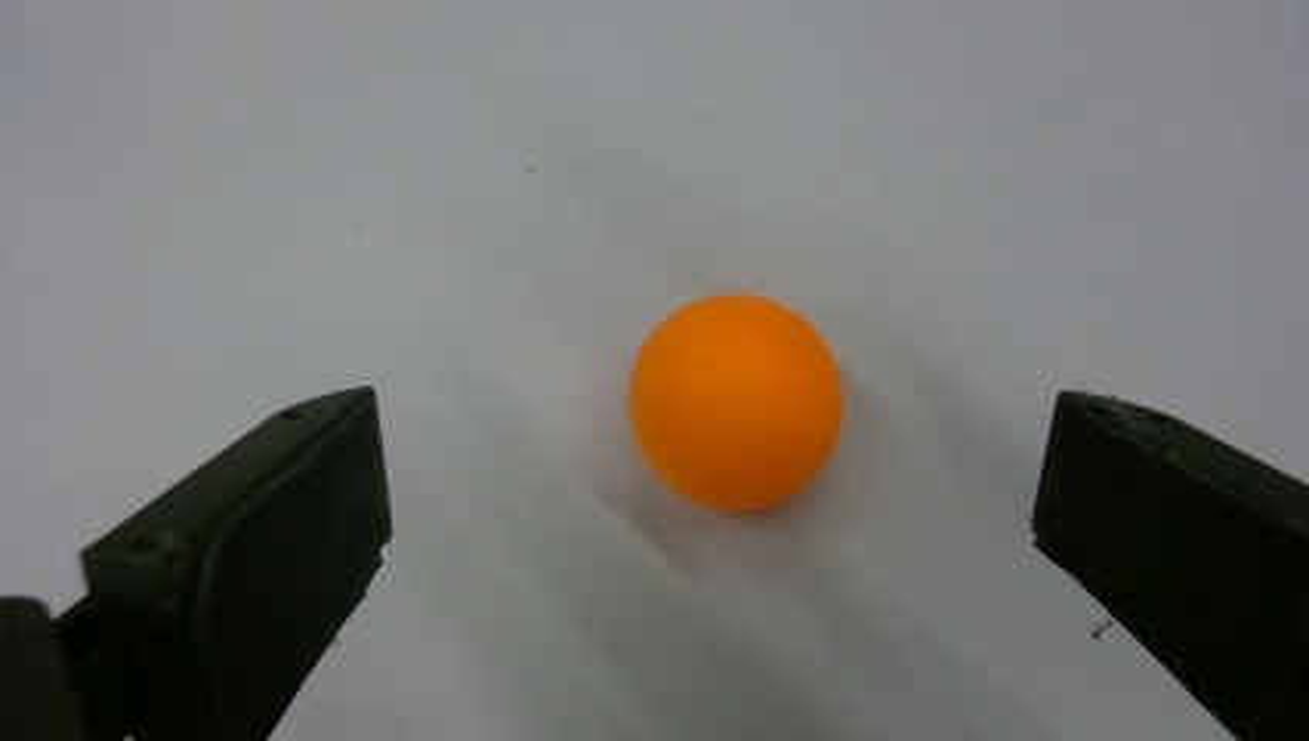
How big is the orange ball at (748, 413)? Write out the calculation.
Actual size: about 3.7 cm
Edges: (659, 324), (810, 475)
Apparent size = sqrt((810 - 659)^2 + (475 - 324)^2) = 214 px
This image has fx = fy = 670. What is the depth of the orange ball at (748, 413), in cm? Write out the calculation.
Distance = focal length * actual size / apparent size = 670 * 3.7 / 214 = 11.6 cm
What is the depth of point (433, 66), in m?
0.181
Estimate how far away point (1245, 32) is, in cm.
19.0
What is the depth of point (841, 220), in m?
0.163
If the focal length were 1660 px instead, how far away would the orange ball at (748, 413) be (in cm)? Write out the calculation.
Distance = focal length * actual size / apparent size = 1660 * 3.7 / 214 = 28.7 cm
